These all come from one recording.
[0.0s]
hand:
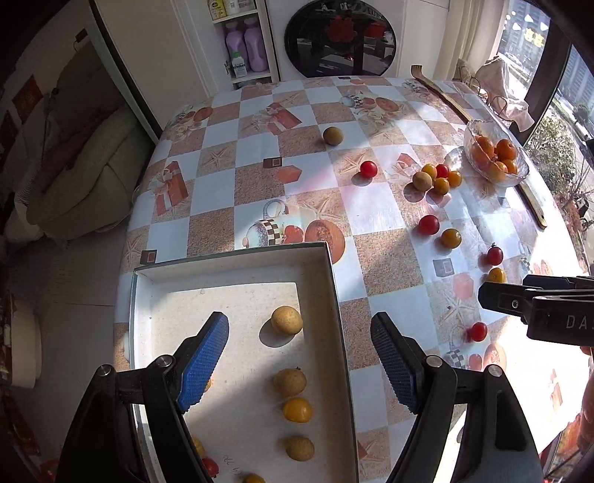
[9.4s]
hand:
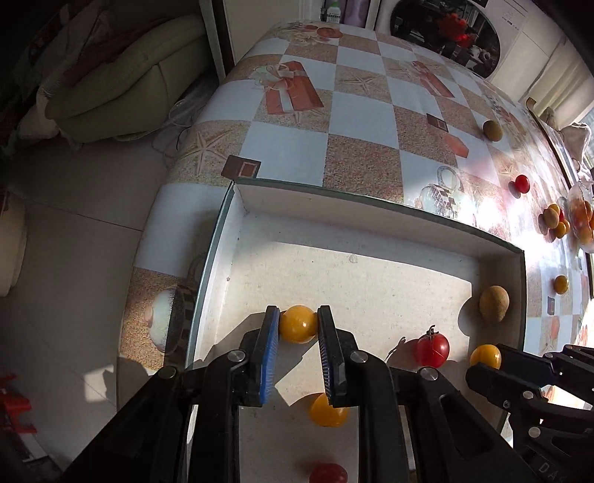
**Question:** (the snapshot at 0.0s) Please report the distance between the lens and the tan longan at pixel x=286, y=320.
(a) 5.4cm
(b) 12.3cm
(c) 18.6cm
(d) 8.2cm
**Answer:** (c) 18.6cm

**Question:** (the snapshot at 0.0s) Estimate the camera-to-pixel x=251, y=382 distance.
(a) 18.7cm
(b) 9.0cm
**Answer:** (a) 18.7cm

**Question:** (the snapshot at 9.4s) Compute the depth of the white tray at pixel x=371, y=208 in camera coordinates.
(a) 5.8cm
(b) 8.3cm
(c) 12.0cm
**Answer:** (c) 12.0cm

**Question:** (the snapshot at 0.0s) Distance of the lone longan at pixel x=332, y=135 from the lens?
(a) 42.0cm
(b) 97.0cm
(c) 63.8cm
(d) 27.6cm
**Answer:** (d) 27.6cm

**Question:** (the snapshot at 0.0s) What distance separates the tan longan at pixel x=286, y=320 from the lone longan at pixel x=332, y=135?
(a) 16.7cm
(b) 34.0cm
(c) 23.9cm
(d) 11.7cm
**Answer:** (c) 23.9cm

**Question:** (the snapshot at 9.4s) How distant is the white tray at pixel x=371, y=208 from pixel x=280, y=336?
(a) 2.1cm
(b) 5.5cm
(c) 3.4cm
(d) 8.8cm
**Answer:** (d) 8.8cm

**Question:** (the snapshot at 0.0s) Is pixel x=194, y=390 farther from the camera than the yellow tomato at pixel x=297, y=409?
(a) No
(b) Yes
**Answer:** (a) No

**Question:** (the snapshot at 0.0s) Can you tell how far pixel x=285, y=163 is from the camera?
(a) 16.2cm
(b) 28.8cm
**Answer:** (b) 28.8cm

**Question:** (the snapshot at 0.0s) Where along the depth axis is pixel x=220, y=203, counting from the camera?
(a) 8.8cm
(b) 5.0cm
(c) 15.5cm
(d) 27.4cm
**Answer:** (d) 27.4cm

